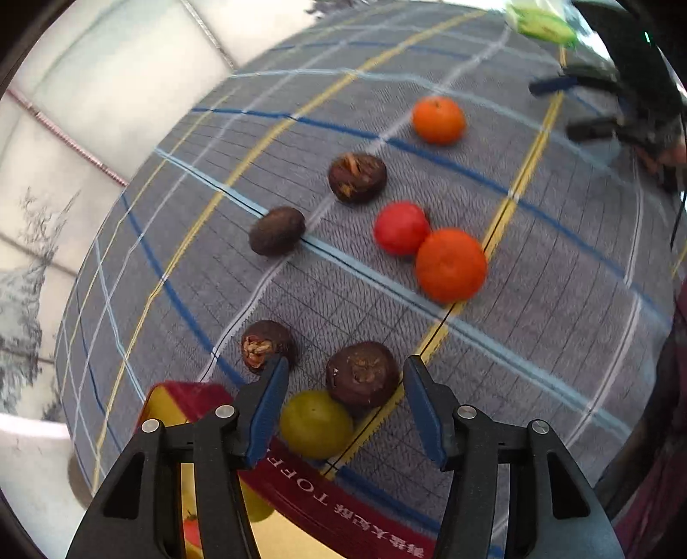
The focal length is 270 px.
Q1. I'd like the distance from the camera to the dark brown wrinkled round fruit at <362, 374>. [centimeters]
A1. 11.8 cm

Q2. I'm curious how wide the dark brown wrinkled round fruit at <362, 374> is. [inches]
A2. 1.4 in

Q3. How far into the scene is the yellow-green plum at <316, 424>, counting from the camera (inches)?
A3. 4.3 in

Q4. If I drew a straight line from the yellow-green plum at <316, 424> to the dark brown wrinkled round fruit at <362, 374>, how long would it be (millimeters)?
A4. 32 mm

